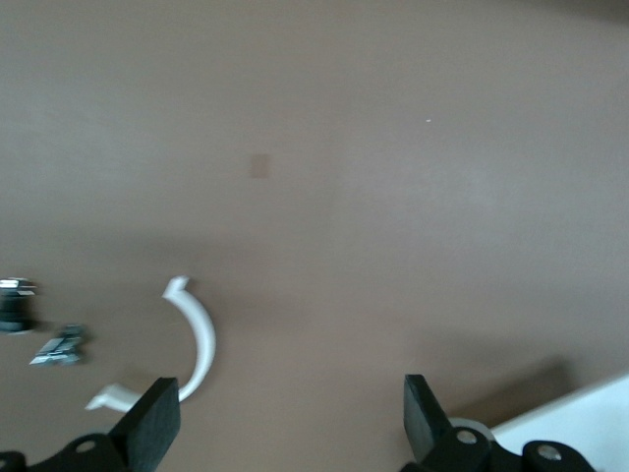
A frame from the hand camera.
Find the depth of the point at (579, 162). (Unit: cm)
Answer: It's 47.5 cm away.
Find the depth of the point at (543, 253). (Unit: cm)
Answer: It's 48.4 cm away.
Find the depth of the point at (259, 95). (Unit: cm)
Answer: It's 45.7 cm away.
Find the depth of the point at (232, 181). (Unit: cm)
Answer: It's 46.5 cm away.
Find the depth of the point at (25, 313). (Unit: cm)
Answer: It's 46.8 cm away.
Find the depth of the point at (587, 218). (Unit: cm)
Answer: It's 48.1 cm away.
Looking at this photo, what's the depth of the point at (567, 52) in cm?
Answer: Somewhere near 46.1 cm.
